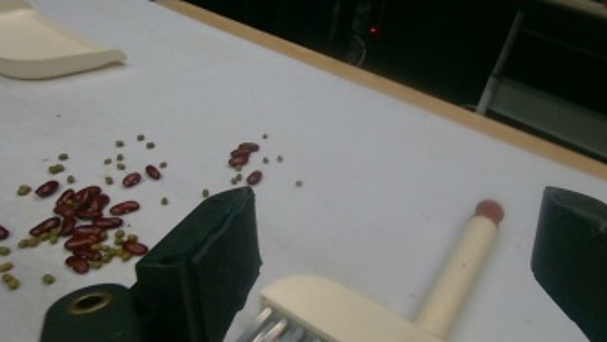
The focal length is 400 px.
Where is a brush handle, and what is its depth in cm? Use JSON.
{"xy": [441, 304], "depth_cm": 23.1}
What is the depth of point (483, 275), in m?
0.271
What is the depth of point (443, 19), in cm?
169.2
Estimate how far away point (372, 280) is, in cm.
24.7
